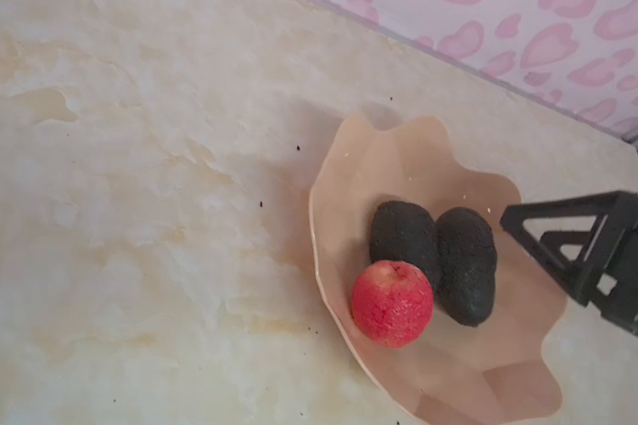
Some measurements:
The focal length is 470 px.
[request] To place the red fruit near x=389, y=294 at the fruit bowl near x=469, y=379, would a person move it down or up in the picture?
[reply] down
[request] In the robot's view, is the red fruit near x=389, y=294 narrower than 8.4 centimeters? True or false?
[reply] true
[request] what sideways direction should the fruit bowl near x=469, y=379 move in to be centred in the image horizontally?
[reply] left
